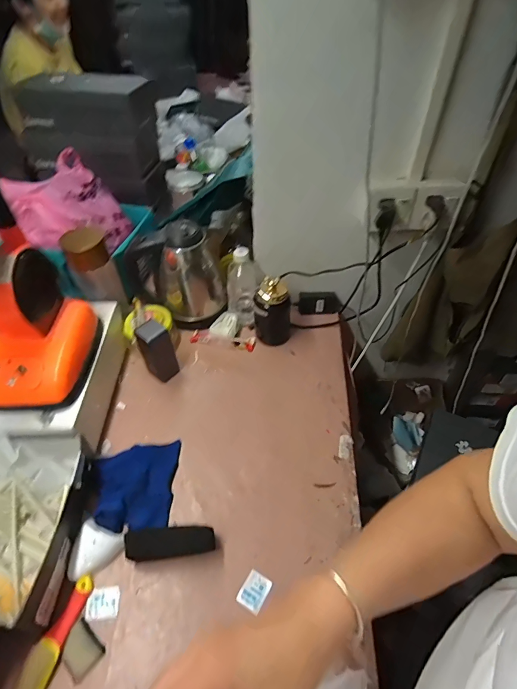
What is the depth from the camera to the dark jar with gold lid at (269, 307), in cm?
84.3
